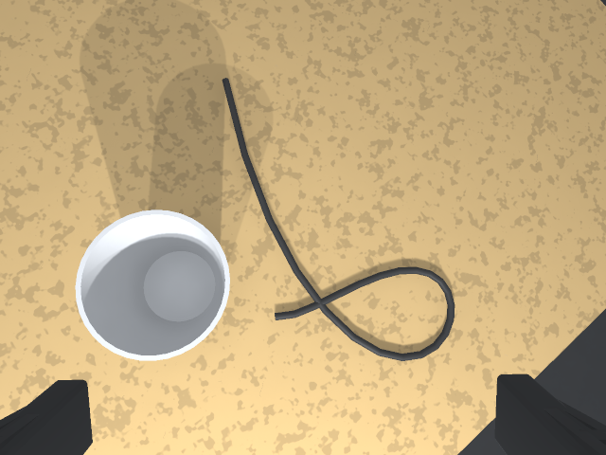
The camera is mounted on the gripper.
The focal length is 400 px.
Along the camera's viewing axis, point [131, 347] is 0.240 metres out.
Point [202, 73] is at a depth of 0.363 metres.
When point [384, 75] and point [40, 206] are compared by distance to the camera, the closer is point [40, 206].
Relative to the camera, point [80, 80] sits at a depth of 0.347 metres.
The range from the camera to the cup at pixel [152, 285] is 0.323 metres.
In this image, the depth of point [392, 245] is roughly 0.359 metres.
The camera sees point [84, 50] at a depth of 0.352 metres.
